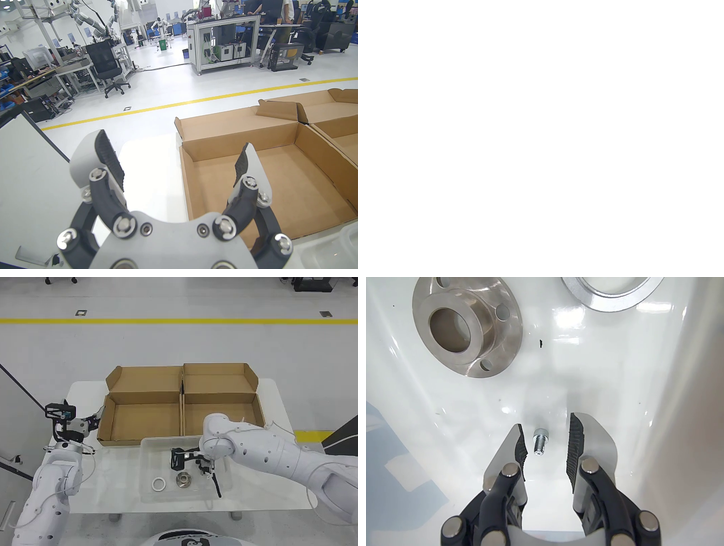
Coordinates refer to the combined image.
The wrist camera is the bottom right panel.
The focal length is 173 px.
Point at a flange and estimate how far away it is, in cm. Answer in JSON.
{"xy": [496, 345], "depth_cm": 9.1}
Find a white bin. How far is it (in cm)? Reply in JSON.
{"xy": [697, 424], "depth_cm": 9.9}
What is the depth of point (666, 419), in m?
0.126
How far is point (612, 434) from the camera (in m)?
0.142
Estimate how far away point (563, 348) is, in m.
0.101
